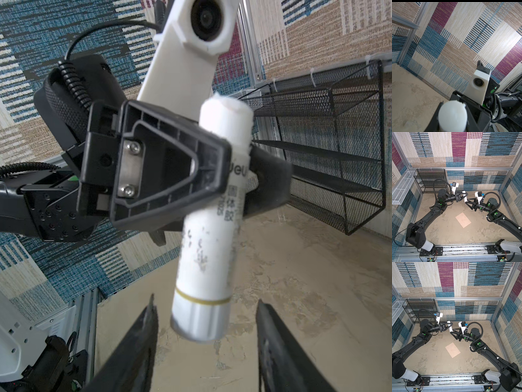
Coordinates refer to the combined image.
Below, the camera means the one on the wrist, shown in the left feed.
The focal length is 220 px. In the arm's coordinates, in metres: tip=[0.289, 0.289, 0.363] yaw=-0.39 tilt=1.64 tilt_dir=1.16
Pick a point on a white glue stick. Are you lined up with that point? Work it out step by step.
White glue stick: at (203, 265)
Going straight down, the gripper lands at: (205, 319)
Error right in the picture ≈ 0.006 m
Error up in the picture ≈ 0.000 m
Picture right, in the arm's axes = (cos(yaw), sin(yaw)) = (cos(-0.39), sin(-0.39)) = (0.925, -0.380)
Picture up, in the arm's axes = (-sin(yaw), cos(yaw)) = (0.380, 0.925)
Move = error right × picture right + error up × picture up = 0.006 × (0.925, -0.380) + 0.000 × (0.380, 0.925) = (0.006, -0.002) m
Target = tip + move = (0.289, 0.289) + (0.006, -0.002) = (0.295, 0.287) m
Distance to move = √(0.006² + (-0.002)²) = 0.006 m
Lined up (within 0.02 m)? 0.006 < 0.02, so yes
